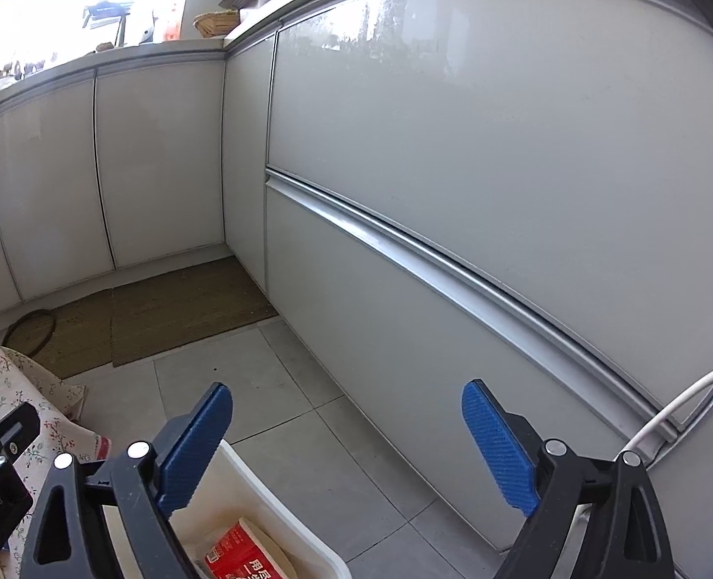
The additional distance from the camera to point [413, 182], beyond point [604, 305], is 125 millimetres.
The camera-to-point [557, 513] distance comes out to 42 millimetres.
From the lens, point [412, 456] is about 401 millimetres away.
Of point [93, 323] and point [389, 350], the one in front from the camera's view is point [389, 350].
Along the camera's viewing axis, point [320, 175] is 419 millimetres out.
